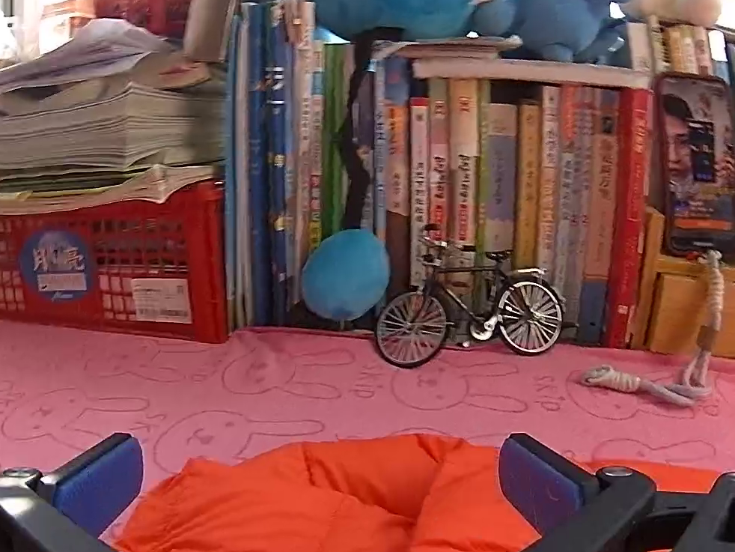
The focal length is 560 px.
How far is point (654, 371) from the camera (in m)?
0.394
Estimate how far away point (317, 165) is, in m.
0.450
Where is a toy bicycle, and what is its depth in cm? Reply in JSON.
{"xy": [523, 308], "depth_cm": 44.9}
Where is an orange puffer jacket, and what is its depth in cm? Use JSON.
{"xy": [220, 538], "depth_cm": 18.0}
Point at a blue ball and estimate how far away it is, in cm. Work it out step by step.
Position in the image: (345, 278)
Opposite edges: (312, 310), (380, 242)
Span in the image = √((380 - 312)² + (310 - 242)²) = 96 px
Real span ≈ 7.6 cm
Distance from the camera = focal length · real span / span in the image = 560 · 7.6 / 96 = 44.3 cm
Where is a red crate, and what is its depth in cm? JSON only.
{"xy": [108, 264], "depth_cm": 49.3}
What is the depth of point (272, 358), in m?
0.451
